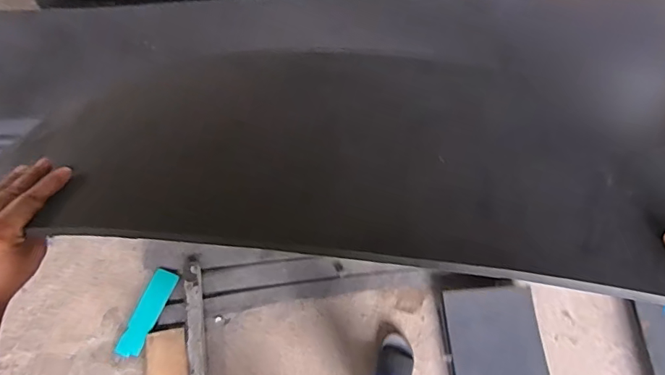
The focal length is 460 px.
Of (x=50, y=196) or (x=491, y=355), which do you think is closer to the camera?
(x=50, y=196)

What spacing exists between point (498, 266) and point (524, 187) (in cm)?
8.5

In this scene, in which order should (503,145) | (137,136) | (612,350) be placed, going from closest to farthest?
1. (503,145)
2. (137,136)
3. (612,350)

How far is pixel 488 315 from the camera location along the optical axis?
4.682ft

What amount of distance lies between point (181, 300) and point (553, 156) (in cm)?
133.0

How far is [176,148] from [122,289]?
3.953ft

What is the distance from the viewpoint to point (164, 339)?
1.46m

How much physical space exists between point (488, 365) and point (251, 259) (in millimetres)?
817

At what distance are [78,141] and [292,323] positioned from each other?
1.07 meters

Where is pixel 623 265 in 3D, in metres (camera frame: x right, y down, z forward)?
(0.272, 0.073, 0.421)

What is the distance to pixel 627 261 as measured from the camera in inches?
16.69

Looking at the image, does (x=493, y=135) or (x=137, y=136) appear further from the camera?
(x=137, y=136)

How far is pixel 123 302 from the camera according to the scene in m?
1.53

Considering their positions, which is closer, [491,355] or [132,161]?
[132,161]

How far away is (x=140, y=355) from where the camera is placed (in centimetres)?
144.7

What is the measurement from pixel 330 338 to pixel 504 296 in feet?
1.85

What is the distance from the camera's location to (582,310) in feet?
4.79

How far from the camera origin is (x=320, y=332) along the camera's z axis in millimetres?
1484

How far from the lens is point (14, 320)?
146.5cm

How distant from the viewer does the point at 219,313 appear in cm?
151.1

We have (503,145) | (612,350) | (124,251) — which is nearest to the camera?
(503,145)

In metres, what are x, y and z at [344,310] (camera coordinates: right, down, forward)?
(0.039, 0.397, 1.500)

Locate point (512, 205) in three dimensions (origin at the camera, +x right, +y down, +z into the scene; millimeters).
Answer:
(178, 17, 448)
